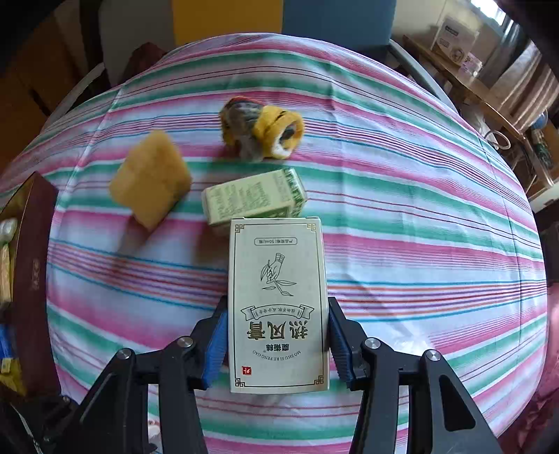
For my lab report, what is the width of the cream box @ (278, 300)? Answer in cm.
About 5.3 centimeters

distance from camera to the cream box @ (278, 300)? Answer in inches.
About 4.2 inches

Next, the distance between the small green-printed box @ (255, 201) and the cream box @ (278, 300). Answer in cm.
About 7.2 centimeters

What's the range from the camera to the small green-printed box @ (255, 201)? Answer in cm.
About 14.6 centimeters

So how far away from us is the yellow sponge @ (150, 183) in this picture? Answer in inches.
About 5.0 inches

